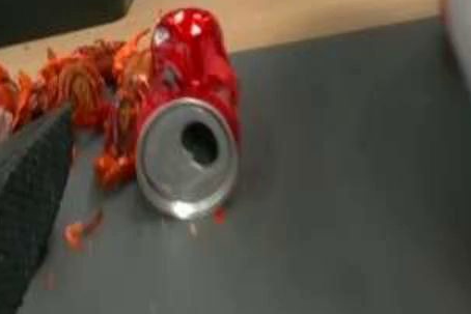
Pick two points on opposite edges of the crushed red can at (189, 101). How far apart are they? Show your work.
Actual size ~ 13.3 cm
Endpoints: (185, 218), (193, 10)
Size in pixels = sqrt((193 - 185)**2 + (218 - 10)**2) = 208 px
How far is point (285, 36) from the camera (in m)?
0.458
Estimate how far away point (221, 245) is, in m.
0.253
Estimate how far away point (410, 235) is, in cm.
23.1
